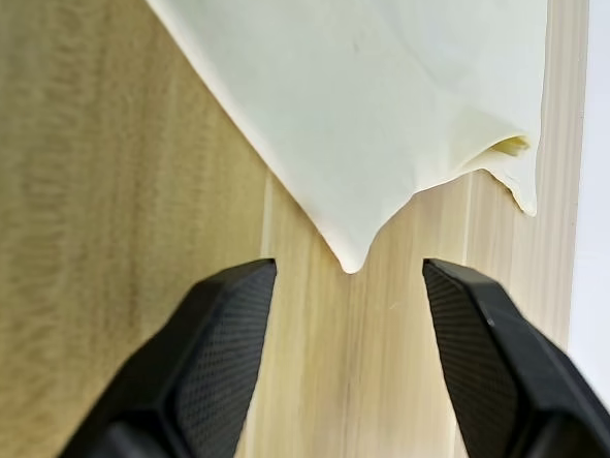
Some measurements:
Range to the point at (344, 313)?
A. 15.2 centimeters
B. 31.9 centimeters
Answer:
A
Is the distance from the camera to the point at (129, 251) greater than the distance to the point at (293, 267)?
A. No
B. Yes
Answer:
A
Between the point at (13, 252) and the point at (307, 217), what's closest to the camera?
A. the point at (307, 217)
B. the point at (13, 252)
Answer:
B
